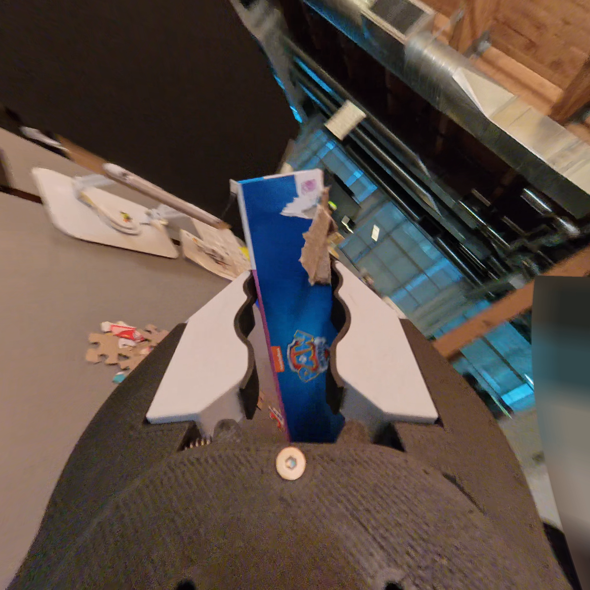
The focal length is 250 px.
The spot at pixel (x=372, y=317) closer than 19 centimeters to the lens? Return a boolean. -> True
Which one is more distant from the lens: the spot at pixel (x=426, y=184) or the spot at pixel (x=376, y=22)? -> The spot at pixel (x=426, y=184)
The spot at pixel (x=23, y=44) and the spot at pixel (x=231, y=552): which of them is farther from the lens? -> The spot at pixel (x=23, y=44)
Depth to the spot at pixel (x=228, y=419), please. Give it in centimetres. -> 6.7 centimeters
